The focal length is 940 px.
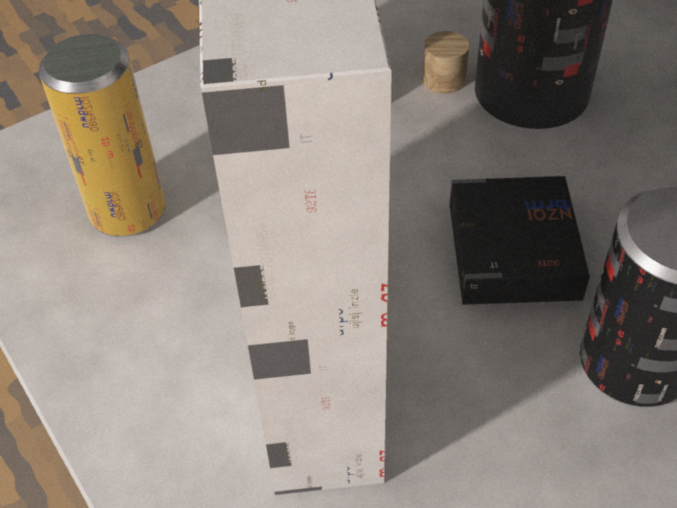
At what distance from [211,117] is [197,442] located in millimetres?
282

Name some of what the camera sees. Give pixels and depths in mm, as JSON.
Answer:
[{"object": "box", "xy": [307, 222], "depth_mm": 348}]

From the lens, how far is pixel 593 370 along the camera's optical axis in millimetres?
544

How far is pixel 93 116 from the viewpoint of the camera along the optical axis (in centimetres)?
55.4

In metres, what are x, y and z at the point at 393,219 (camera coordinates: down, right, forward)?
(-0.024, 0.037, 0.644)

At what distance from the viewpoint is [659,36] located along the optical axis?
76.3 centimetres

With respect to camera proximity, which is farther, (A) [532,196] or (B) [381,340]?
(A) [532,196]

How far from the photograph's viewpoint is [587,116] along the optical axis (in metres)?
0.704

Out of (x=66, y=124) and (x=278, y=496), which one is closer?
(x=278, y=496)

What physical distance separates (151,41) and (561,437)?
1.634 meters

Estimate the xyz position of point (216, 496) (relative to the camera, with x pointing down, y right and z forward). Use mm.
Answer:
(133, -67, 517)

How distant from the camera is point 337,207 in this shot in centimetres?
34.4

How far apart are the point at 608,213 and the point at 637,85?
5.49 inches

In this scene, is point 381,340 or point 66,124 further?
point 66,124

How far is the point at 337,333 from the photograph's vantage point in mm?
405

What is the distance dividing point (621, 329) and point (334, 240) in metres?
0.213

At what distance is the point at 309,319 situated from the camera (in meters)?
0.395

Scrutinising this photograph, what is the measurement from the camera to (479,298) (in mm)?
590
